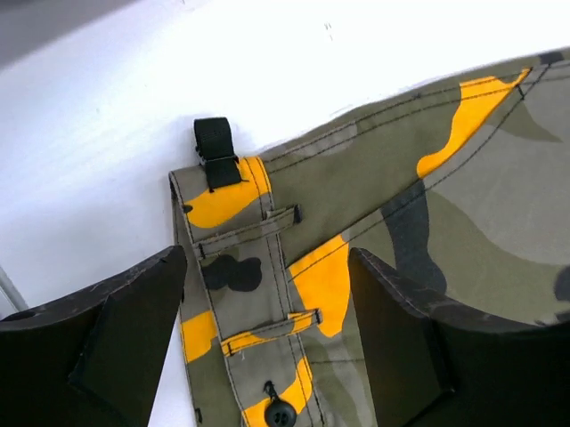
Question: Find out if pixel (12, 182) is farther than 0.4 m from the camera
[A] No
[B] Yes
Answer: A

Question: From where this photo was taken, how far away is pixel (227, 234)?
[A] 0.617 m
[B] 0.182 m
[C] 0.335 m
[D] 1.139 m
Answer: B

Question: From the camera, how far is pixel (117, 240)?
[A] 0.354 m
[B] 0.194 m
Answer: B

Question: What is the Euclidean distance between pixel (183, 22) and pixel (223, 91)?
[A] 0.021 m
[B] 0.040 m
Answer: B

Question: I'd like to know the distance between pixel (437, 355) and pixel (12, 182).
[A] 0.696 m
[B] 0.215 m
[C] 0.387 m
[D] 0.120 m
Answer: B

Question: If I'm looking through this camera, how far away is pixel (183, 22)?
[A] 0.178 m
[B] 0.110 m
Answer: A

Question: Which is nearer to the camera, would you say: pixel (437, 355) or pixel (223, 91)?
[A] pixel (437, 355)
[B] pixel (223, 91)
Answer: A

